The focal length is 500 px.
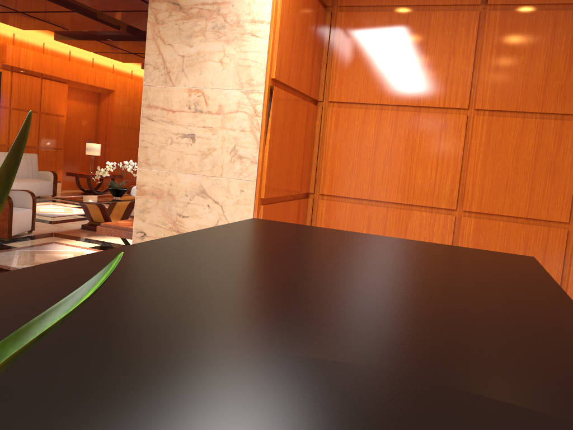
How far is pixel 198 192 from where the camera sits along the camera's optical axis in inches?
136

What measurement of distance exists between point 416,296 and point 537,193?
3295 millimetres

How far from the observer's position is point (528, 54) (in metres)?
3.73

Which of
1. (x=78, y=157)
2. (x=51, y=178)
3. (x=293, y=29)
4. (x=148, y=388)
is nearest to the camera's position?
(x=148, y=388)

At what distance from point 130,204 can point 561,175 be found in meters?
6.28

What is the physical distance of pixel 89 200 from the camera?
23.5 feet

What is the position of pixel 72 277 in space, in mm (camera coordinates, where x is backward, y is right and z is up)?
(-827, -357, -138)

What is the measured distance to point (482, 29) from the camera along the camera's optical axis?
385 centimetres

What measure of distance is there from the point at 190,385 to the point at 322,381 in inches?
5.4

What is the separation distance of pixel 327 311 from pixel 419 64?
3.59 meters

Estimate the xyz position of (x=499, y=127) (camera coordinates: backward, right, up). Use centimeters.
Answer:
(-382, 164, 52)

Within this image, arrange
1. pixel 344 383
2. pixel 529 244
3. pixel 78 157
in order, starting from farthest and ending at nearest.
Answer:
1. pixel 78 157
2. pixel 529 244
3. pixel 344 383

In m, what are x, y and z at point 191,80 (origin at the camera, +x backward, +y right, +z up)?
(-3.43, -0.66, 0.79)

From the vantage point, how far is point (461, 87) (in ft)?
12.8

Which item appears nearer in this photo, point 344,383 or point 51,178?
point 344,383

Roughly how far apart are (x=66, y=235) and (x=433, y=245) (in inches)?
254

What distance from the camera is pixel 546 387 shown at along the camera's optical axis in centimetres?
57

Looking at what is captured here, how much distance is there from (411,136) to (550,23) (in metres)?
1.29

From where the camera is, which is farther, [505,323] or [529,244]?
[529,244]

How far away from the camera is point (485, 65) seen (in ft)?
12.6

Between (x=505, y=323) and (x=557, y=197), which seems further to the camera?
(x=557, y=197)

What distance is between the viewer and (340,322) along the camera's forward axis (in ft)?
2.39

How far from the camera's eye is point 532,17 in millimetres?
3714
